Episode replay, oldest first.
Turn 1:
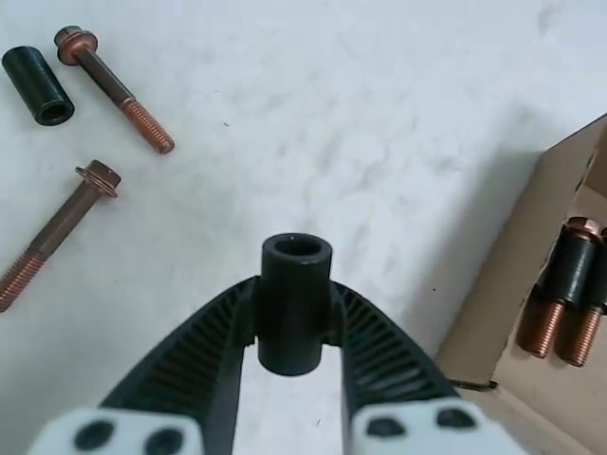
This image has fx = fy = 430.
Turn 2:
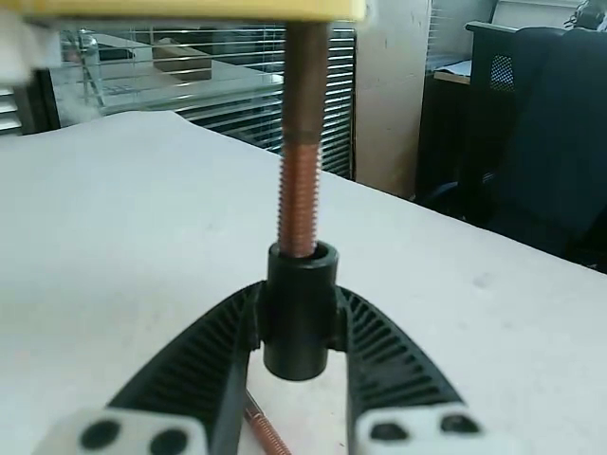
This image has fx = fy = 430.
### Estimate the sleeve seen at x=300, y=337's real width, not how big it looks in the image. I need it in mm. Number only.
23

